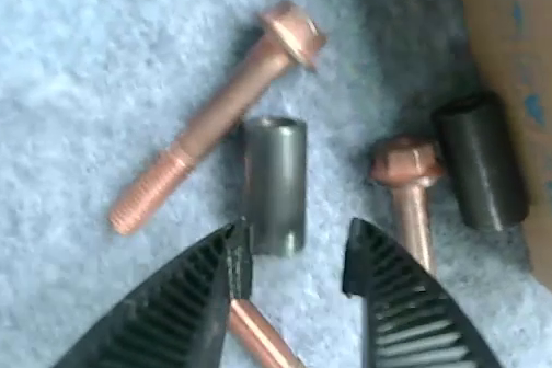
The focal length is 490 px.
### Give me the range from the camera to the copper hex-head bolt. A rough figure will do.
0.13 m

### how long the short grey metal sleeve in real life
A rough figure will do.
0.04 m

### For the log: distance between the short grey metal sleeve at [274, 185] and the copper hex-head bolt at [219, 114]? A rough figure will do.
0.02 m

### In this image, is the short grey metal sleeve narrower than 0.036 m?
Yes

